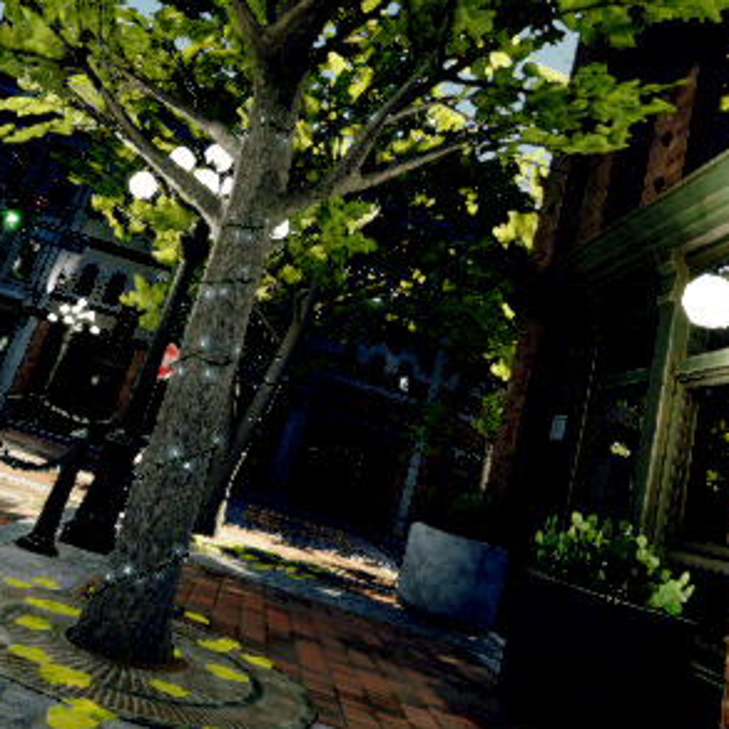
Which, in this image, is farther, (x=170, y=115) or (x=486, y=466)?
(x=170, y=115)

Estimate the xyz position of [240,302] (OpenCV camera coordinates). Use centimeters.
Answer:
(-66, -35, 419)

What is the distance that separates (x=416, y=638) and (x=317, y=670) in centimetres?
260

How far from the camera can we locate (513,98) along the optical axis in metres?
3.65

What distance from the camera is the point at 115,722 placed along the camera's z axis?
319 cm

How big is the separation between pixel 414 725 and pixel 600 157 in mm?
6888

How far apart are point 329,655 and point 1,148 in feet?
86.3

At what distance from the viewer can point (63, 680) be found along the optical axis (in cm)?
339

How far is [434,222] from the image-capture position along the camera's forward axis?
1111 inches

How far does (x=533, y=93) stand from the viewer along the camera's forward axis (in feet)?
11.8

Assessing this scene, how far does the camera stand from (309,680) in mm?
4887

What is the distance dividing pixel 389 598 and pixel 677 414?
15.4 ft

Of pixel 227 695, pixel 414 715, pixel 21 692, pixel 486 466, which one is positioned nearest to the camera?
pixel 21 692

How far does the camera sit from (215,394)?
4137 mm

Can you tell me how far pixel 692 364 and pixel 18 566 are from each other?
478cm

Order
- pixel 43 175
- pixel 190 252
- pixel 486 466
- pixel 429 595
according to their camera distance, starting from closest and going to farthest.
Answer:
pixel 190 252, pixel 429 595, pixel 486 466, pixel 43 175

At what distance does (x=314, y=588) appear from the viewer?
334 inches

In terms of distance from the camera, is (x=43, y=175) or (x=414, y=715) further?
(x=43, y=175)

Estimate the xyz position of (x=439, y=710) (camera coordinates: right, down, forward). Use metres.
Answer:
(0.42, 1.95, 5.20)

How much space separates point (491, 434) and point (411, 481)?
542 centimetres

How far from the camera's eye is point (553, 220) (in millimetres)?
9754

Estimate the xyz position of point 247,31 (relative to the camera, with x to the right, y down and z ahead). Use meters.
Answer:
(-0.60, -1.72, 3.83)

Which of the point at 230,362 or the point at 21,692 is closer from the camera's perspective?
the point at 21,692
